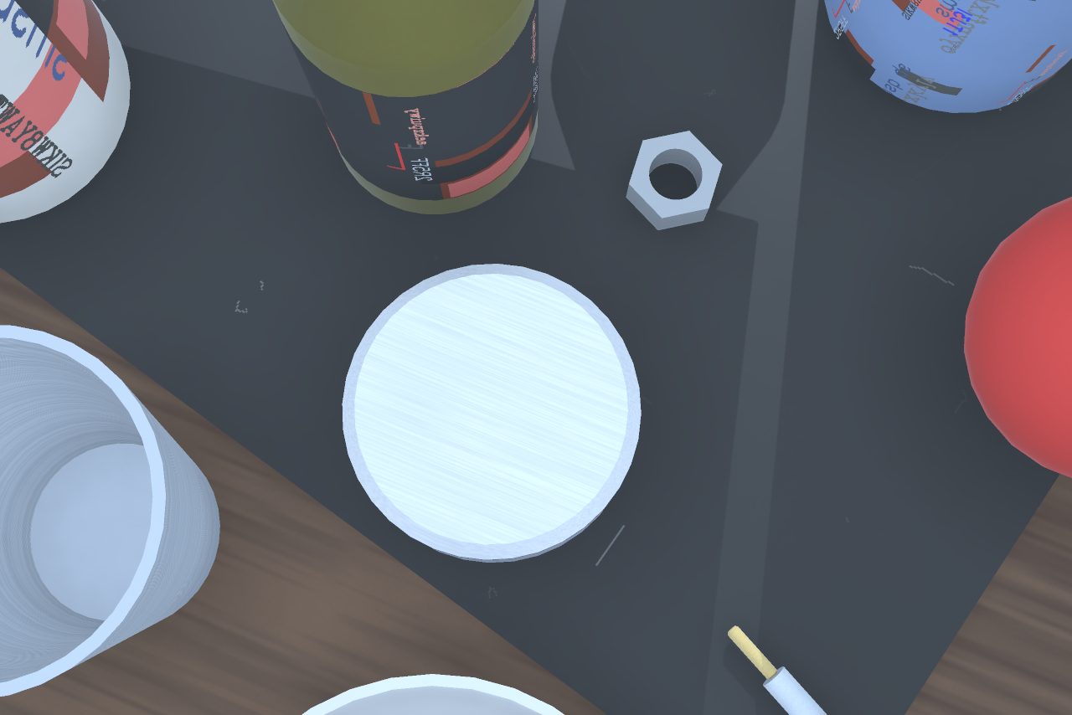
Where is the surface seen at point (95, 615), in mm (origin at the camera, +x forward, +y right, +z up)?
(387, -131, -77)

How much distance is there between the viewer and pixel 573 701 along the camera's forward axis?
38.6cm

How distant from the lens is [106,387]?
0.31m

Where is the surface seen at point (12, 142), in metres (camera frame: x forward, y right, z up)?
(0.359, -0.145, 0.060)

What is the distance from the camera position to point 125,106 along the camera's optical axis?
1.340 feet

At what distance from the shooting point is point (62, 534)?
39.1 centimetres

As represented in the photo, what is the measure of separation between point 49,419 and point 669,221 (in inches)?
7.53

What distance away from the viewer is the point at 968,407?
1.312 ft

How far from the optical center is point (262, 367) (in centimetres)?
40.2

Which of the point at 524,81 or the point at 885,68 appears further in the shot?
the point at 885,68

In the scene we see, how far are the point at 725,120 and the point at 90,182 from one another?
204 mm

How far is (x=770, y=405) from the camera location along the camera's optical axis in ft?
1.31

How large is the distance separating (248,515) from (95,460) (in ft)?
0.16

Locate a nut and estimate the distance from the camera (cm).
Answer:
[685, 156], 40.6 cm

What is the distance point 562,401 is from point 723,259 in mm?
80

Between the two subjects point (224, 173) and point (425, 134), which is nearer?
point (425, 134)

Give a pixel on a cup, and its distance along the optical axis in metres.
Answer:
(88, 511), 0.392 metres

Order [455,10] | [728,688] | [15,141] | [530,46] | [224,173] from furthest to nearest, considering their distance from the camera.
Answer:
1. [224,173]
2. [728,688]
3. [15,141]
4. [530,46]
5. [455,10]

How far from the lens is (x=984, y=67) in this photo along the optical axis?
1.236 ft
